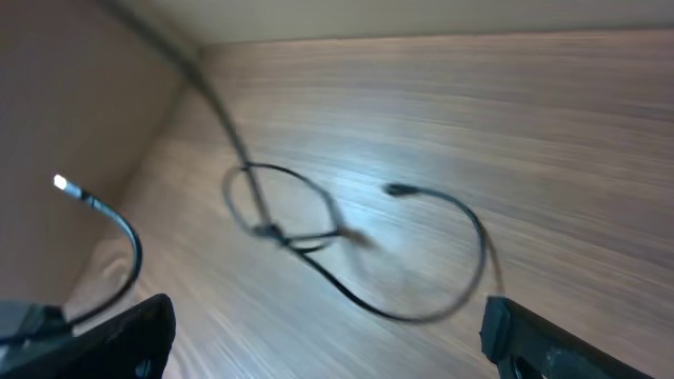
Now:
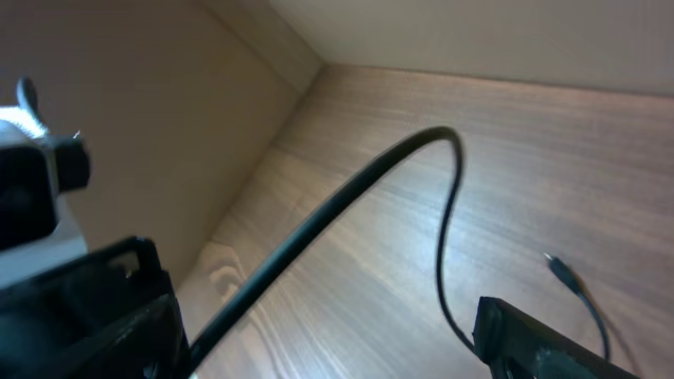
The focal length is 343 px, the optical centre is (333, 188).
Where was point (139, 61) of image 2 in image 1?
out of view
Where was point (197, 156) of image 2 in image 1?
[69, 149]
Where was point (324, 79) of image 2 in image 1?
[202, 60]
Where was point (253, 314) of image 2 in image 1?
[145, 297]
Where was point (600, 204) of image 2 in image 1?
[414, 126]
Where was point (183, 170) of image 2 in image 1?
[54, 165]
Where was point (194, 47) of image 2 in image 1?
[42, 31]
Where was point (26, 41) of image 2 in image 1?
out of view
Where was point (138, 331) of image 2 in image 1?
on the gripper
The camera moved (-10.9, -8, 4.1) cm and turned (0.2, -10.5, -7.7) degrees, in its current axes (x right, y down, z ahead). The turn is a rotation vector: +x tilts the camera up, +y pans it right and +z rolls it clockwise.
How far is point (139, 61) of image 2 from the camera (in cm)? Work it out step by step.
In image 1: out of view, so can't triangulate
Depth by eye ≈ 71.8 cm
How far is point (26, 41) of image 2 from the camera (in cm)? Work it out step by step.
In image 1: out of view, so can't triangulate
Depth by eye ≈ 61.5 cm
